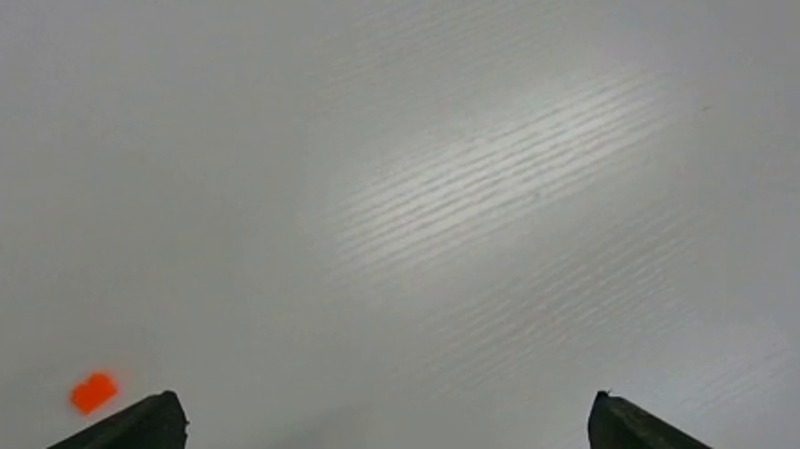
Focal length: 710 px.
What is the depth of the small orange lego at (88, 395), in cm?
26.6
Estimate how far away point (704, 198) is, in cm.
33.8
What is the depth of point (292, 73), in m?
0.298
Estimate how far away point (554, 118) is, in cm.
32.2
